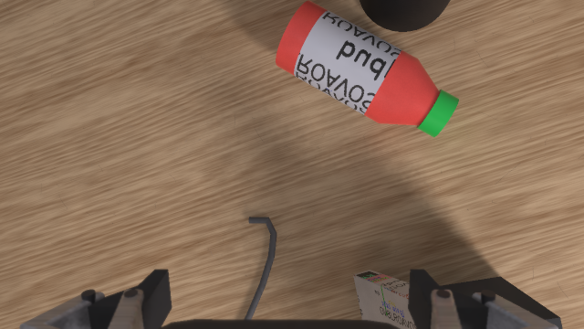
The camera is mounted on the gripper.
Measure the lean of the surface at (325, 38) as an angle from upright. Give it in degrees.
about 86°

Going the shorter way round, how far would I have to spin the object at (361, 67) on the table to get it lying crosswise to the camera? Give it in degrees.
about 30°

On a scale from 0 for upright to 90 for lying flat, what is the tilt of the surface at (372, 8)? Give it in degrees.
about 0°

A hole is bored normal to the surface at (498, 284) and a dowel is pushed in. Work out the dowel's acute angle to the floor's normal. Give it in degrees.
about 90°

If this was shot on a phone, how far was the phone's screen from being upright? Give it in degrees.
about 83°

